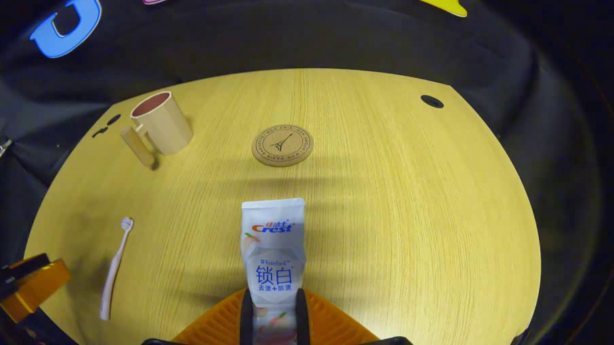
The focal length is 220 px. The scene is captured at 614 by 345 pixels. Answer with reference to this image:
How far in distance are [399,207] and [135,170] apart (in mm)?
437

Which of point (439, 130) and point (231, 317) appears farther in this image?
point (439, 130)

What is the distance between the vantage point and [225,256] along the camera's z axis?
216 millimetres

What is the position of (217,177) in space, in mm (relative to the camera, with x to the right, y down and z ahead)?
(-128, 6, 295)

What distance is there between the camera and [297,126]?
0.36 meters

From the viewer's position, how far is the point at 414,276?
19.7 cm

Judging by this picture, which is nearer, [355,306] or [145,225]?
[355,306]

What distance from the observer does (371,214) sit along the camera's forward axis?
0.827 ft

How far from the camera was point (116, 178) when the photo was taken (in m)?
0.30

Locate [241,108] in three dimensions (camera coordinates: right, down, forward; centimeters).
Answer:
(-12.8, -15.1, 41.4)

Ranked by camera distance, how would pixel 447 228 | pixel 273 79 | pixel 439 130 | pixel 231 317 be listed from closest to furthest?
pixel 231 317, pixel 447 228, pixel 439 130, pixel 273 79

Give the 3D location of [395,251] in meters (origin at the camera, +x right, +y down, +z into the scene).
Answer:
(0.104, 0.097, 0.219)

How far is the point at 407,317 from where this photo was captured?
0.17 meters

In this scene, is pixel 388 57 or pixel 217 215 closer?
pixel 217 215

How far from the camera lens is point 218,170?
0.30 metres

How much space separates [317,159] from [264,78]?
0.34m

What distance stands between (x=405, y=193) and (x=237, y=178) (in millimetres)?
232

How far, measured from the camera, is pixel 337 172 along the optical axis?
29.6 cm

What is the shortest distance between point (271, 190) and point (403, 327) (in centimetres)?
25.1

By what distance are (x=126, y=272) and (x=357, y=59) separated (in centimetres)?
66.9

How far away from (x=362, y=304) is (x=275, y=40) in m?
0.57

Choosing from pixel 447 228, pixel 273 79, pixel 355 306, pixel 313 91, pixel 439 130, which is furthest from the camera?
pixel 273 79

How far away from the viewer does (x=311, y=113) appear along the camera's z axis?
1.281 feet
